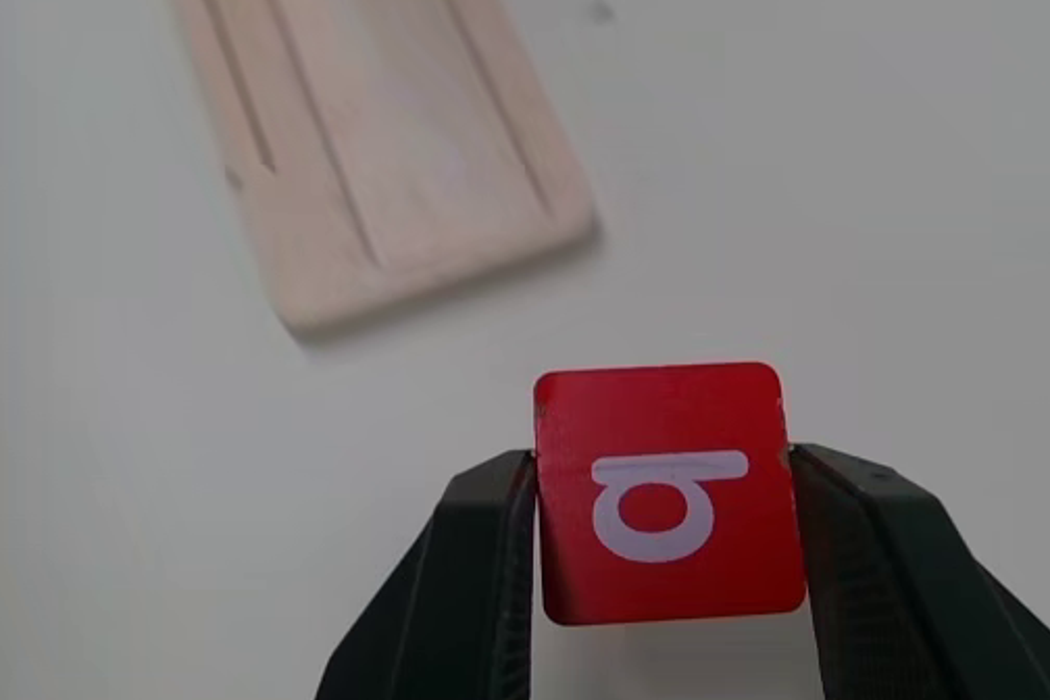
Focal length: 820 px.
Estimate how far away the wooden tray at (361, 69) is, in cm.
15.7
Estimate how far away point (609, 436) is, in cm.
9.8
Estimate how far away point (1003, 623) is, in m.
0.064
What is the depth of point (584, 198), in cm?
15.3
